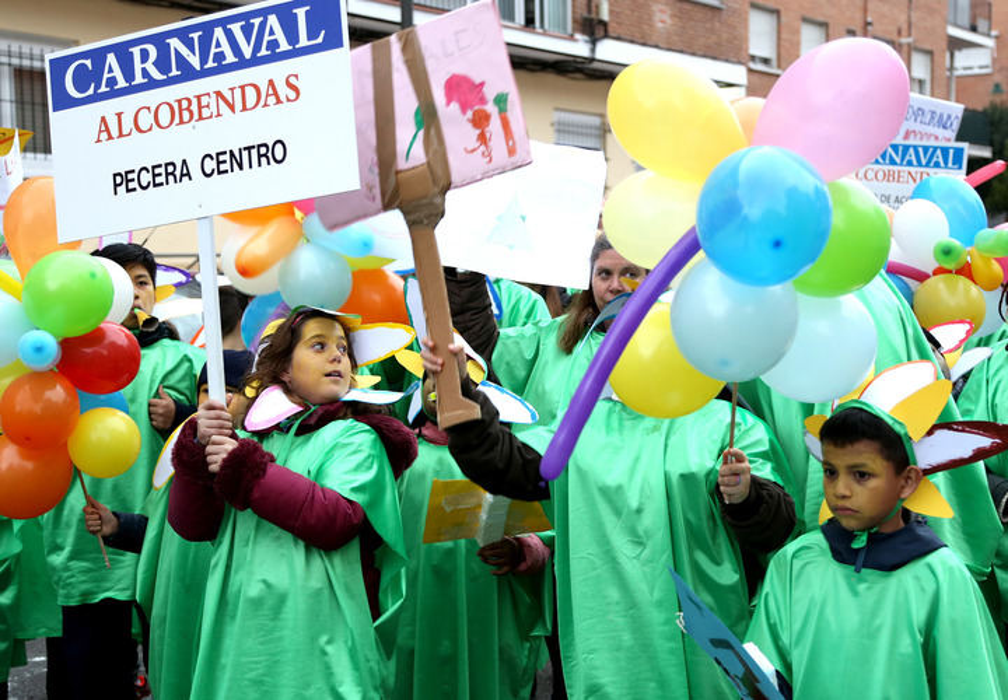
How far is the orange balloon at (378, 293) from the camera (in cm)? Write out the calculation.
Edge pixels: (340, 310), (406, 309)
Actual size ≈ 23.6 cm
Size in pixels = √((406 - 340)² + (310 - 309)²) = 66 px
Focal length ≈ 1250 px
Depth = focal length · actual size / size in pixels = 1250 · 23.6 / 66 = 447.0 cm
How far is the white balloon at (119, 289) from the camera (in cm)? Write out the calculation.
Edge pixels: (110, 259), (119, 324)
Actual size ≈ 22.2 cm
Size in pixels = √((119 - 110)² + (324 - 259)²) = 66 px
Depth = focal length · actual size / size in pixels = 1250 · 22.2 / 66 = 420.5 cm
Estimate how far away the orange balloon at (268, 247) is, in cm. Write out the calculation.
Edge pixels: (237, 272), (297, 218)
Actual size ≈ 26.9 cm
Size in pixels = √((297 - 237)² + (272 - 218)²) = 81 px
Depth = focal length · actual size / size in pixels = 1250 · 26.9 / 81 = 415.1 cm
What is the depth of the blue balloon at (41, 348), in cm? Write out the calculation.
Edge pixels: (17, 350), (60, 350)
Actual size ≈ 13.1 cm
Size in pixels = 60 - 17 = 43 px
Depth = focal length · actual size / size in pixels = 1250 · 13.1 / 43 = 380.8 cm
